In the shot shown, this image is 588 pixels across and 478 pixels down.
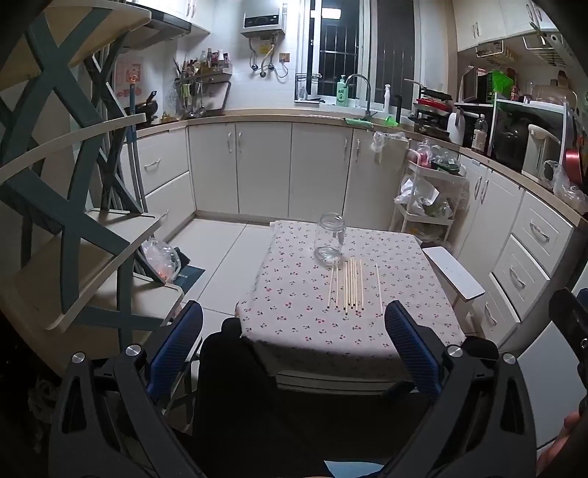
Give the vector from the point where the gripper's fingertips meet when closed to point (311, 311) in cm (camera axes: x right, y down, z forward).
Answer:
(4.2, 12.7, 35.7)

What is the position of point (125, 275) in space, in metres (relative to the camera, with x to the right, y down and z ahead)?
(-0.238, 0.052, 0.256)

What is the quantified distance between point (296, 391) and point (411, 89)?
7.529 feet

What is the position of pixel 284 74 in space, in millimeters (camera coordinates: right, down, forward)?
(-70, -1372, 1534)

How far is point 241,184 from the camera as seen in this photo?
5.035 feet

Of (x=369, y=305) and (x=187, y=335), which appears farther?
(x=369, y=305)

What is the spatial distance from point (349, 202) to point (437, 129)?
80.7cm

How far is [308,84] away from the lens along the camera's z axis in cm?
163.2

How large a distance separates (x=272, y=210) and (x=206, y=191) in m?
0.527

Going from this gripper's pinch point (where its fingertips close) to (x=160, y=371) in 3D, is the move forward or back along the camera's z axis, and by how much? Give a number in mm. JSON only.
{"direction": "back", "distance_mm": 68}

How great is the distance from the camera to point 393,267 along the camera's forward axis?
24.88 inches

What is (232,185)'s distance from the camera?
154.8 cm

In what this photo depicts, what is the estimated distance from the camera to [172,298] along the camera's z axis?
0.398 meters

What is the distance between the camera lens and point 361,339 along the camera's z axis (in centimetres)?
42.1

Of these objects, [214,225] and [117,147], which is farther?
[214,225]

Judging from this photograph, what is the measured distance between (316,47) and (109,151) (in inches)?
78.09

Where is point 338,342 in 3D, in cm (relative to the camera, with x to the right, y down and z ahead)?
(9.1, 20.6, 41.4)

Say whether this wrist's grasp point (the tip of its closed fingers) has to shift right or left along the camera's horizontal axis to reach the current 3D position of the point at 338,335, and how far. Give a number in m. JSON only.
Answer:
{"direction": "right", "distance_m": 0.094}

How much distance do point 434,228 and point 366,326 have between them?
1168 mm

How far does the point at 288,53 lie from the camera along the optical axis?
1424 millimetres

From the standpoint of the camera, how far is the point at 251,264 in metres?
1.300

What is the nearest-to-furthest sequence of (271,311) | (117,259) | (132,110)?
(117,259)
(271,311)
(132,110)

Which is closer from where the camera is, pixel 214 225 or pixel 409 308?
pixel 409 308

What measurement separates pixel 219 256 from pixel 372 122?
137.3cm

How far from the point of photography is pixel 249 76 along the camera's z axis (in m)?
1.554

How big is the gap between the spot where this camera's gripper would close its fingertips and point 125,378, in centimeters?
9.9

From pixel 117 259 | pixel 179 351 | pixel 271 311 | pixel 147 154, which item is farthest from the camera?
pixel 147 154
